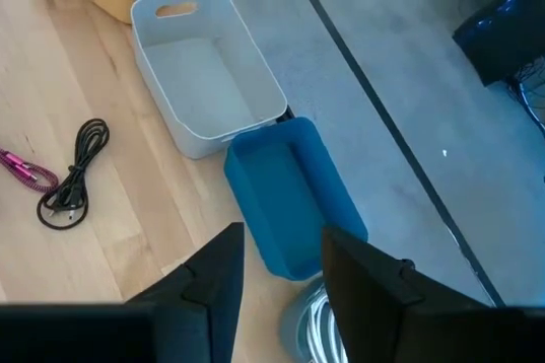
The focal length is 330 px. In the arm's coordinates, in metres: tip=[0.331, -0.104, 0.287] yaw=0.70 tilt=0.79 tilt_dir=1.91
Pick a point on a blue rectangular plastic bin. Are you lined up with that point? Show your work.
Blue rectangular plastic bin: pixel (292, 198)
Where the gripper would land, going straight down: (174, 288)
Offset right in the picture ≈ 0.154 m
Offset up in the picture ≈ 0.124 m
Picture right, in the arm's axes = (cos(yaw), sin(yaw)) = (cos(0.70), sin(0.70)) = (0.765, 0.644)
Picture up, in the arm's axes = (-sin(yaw), cos(yaw)) = (-0.644, 0.765)
Move = offset right × picture right + offset up × picture up = 0.154 × (0.765, 0.644) + 0.124 × (-0.644, 0.765) = (0.038, 0.194) m
Goal = tip + move = (0.331, -0.104) + (0.038, 0.194) = (0.369, 0.090) m
Distance to move = √(0.038² + 0.194²) = 0.198 m
Lined up (within 0.02 m)? 0.198 ≥ 0.02, so no
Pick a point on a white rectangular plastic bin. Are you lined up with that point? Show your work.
White rectangular plastic bin: pixel (202, 75)
Where the gripper would land, going straight down: (174, 288)
Offset right in the picture ≈ 0.013 m
Offset up in the picture ≈ 0.294 m
Picture right, in the arm's axes = (cos(yaw), sin(yaw)) = (cos(0.70), sin(0.70)) = (0.765, 0.644)
Picture up, in the arm's axes = (-sin(yaw), cos(yaw)) = (-0.644, 0.765)
Move = offset right × picture right + offset up × picture up = 0.013 × (0.765, 0.644) + 0.294 × (-0.644, 0.765) = (-0.179, 0.233) m
Goal = tip + move = (0.331, -0.104) + (-0.179, 0.233) = (0.152, 0.129) m
Distance to move = √((-0.179)² + 0.233²) = 0.294 m
Lined up (within 0.02 m)? 0.294 ≥ 0.02, so no
